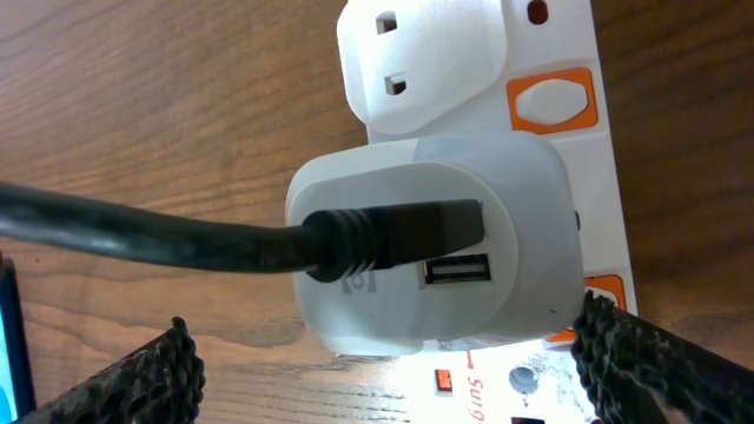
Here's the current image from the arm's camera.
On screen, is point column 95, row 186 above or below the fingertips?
above
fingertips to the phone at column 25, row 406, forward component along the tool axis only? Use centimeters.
10.9 centimeters
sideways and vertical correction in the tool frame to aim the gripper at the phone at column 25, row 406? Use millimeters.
242 millimeters to the left, then 162 millimeters down
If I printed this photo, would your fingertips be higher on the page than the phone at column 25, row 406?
yes
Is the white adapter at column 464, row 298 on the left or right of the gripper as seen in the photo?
right
